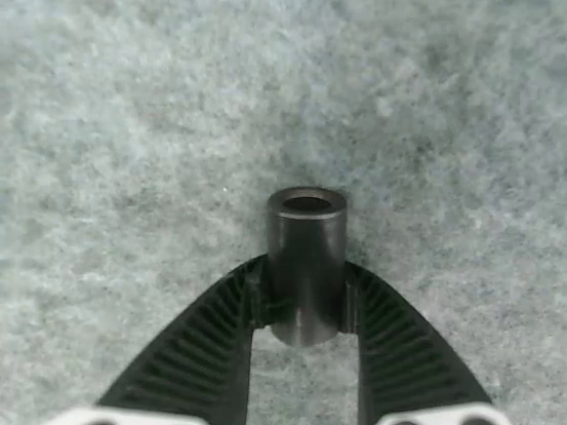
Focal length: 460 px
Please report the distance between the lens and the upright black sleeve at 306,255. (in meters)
The upright black sleeve at 306,255 lies at roughly 0.103 m from the camera.
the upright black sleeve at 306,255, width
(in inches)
The real-world width of the upright black sleeve at 306,255 is close to 0.7 in.
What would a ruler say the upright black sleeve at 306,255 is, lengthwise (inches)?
The actual length of the upright black sleeve at 306,255 is close to 1.5 in.
